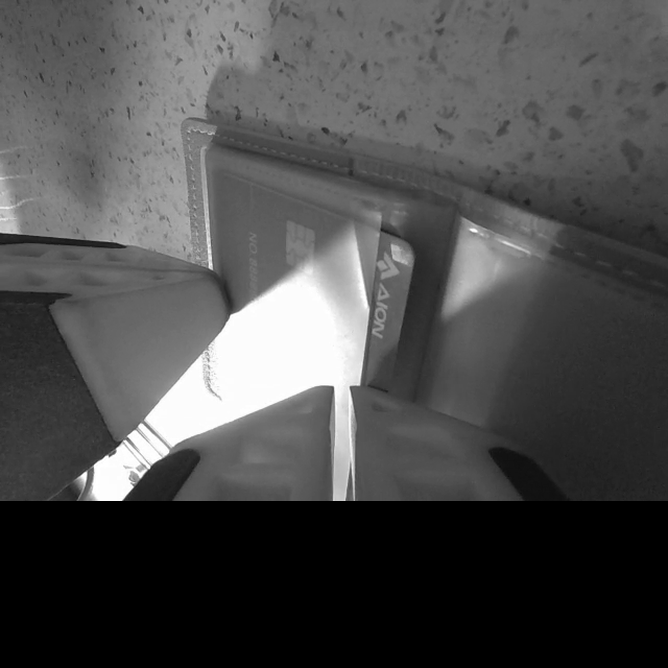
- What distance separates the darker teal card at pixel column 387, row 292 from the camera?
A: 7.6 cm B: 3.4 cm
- A
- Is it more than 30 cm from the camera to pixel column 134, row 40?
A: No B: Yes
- A
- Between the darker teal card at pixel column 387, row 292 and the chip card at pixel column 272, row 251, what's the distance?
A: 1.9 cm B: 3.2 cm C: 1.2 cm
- B
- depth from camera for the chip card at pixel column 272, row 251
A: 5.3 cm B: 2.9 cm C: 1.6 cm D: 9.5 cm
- D
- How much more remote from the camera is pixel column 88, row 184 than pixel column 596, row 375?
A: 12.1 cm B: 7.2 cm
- A
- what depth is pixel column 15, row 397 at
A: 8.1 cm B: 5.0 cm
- A
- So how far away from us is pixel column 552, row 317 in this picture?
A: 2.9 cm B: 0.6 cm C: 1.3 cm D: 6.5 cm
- D
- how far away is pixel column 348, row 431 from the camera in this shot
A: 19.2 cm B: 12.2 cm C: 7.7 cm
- C
